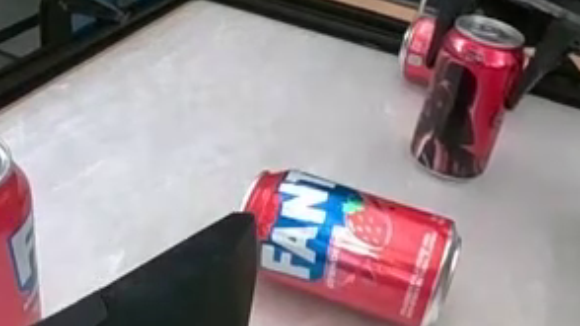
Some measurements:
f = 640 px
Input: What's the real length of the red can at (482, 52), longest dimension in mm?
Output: ~128 mm
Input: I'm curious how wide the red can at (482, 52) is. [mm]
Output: ~57 mm
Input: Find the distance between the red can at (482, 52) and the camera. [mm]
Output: ~463 mm
